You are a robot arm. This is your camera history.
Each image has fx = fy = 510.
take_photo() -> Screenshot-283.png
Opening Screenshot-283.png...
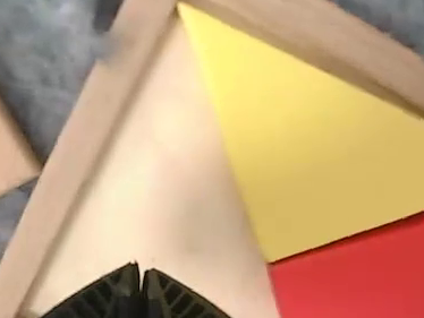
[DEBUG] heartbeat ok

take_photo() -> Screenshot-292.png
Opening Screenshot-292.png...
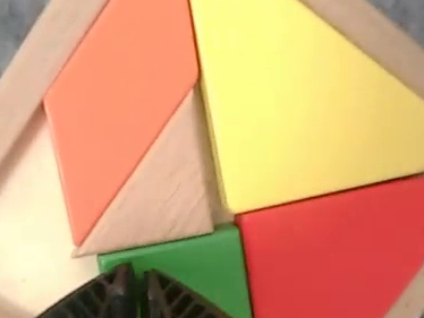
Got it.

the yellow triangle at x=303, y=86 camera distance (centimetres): 12.4
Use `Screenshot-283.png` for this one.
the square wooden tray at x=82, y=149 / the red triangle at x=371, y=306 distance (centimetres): 9.2
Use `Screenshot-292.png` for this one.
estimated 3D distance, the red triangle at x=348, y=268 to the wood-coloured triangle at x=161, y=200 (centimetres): 5.1
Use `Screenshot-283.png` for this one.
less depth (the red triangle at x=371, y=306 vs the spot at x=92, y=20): spot at x=92, y=20
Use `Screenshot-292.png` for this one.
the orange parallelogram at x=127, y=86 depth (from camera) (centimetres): 11.6
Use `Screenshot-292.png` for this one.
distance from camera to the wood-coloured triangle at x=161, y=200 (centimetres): 12.3
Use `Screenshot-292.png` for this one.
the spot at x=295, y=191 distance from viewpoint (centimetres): 12.7
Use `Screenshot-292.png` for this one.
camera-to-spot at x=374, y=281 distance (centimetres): 13.5
